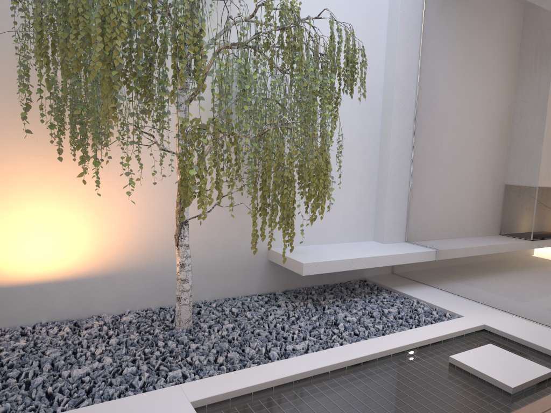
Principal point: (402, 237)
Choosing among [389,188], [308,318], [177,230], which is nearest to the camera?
[177,230]

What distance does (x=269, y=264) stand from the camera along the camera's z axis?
4.13 metres

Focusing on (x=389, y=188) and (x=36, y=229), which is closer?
(x=36, y=229)

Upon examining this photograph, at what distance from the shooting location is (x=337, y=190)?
14.6 ft

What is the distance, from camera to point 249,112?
9.76ft

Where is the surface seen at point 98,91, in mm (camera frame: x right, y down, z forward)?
(-1390, -658, 2045)

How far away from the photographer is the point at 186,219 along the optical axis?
10.2 ft

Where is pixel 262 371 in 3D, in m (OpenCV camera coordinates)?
(-0.77, 0.76, 2.54)

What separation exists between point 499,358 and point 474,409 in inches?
24.1

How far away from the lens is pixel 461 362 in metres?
2.81

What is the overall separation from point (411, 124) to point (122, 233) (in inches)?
109

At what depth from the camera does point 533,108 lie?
3.58 metres

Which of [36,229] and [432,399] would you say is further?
[36,229]

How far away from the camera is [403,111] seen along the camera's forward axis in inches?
180

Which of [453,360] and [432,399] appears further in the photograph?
[453,360]

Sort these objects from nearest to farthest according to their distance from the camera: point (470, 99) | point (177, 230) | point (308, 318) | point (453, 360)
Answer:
point (453, 360) < point (177, 230) < point (308, 318) < point (470, 99)

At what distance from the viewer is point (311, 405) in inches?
90.8

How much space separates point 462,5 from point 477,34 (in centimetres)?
36

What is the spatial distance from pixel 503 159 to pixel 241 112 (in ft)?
7.40

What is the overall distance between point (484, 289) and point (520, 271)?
423mm

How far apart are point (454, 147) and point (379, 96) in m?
1.00

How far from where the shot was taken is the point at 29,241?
3025 mm

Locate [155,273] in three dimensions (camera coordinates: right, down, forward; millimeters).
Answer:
(-1932, 285, 3540)
